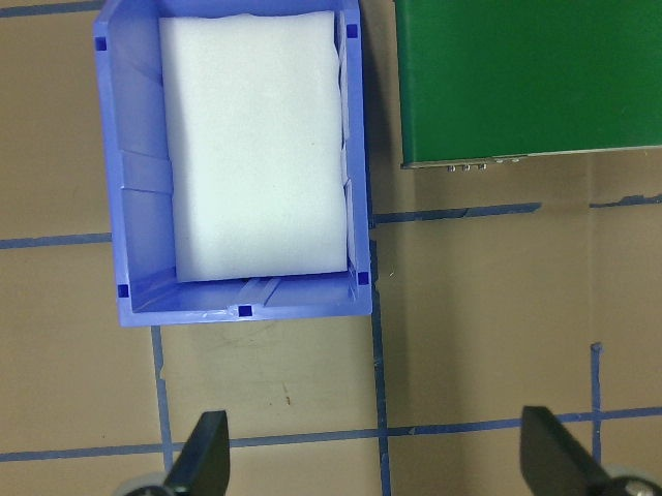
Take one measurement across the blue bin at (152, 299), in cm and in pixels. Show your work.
Physical span: about 20.2 cm
Edge pixels: (107, 163), (364, 153)
Span in the image = sqrt((364 - 107)^2 + (163 - 153)^2) = 257 px
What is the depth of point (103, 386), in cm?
53.5
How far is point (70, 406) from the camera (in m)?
0.537
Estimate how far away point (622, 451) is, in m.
0.541
